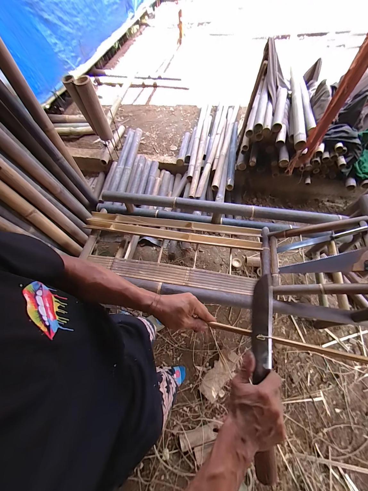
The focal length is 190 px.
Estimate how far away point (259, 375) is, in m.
0.339
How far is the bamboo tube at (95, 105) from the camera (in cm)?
133.0
